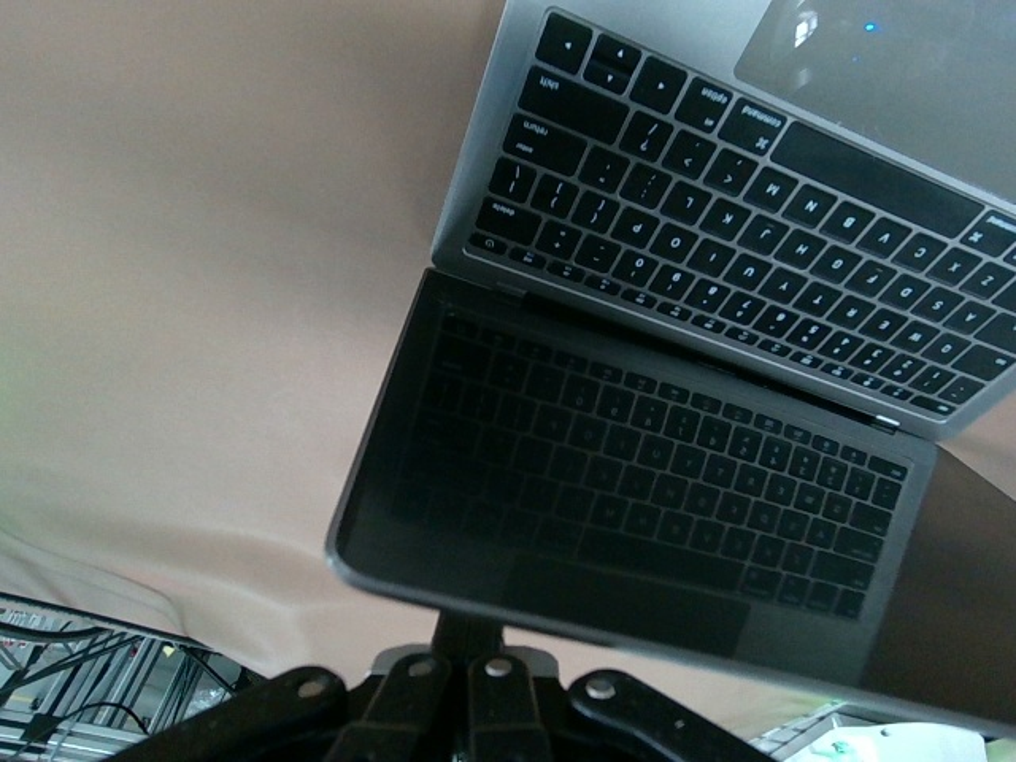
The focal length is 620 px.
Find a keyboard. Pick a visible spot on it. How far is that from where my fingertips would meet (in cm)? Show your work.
Where the fingertips would meet: pixel (474, 620), depth ≈ 16.4 cm
Keyboard: pixel (669, 197), depth ≈ 25.6 cm
Forward = object depth - fingertip depth = 25.6 - 16.4 = 9.2 cm
Right of the fingertips ≈ 7.6 cm
Down from the fingertips ≈ -14.2 cm
Distance = √(forward² + right² + down²) = √(9.2² + 7.6² + (-14.2)²) = 18.5 cm
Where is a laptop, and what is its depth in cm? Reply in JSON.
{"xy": [715, 305], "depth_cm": 29.2}
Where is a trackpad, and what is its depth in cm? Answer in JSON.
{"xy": [632, 607], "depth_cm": 16.6}
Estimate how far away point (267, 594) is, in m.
0.52
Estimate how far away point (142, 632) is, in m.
0.57
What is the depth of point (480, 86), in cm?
23.3
